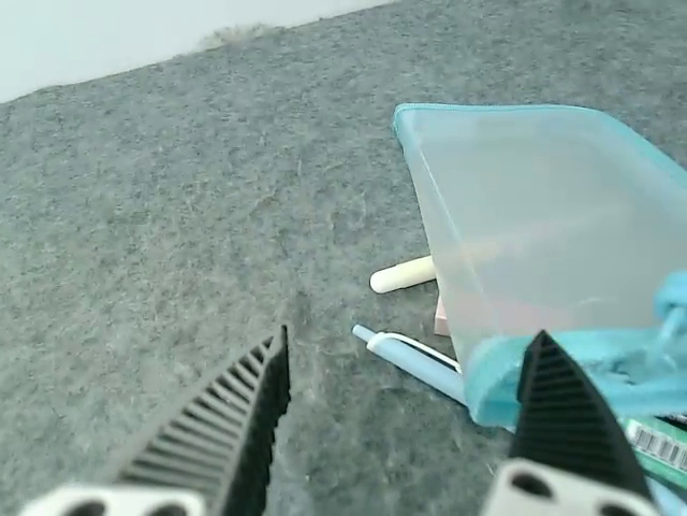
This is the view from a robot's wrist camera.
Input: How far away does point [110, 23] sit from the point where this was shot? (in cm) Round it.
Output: 34cm.
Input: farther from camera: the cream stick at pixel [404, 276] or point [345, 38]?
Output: Point [345, 38].
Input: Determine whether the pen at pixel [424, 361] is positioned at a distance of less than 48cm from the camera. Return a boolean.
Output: True
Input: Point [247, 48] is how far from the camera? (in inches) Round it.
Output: 15in.
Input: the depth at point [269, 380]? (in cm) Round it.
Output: 11cm.
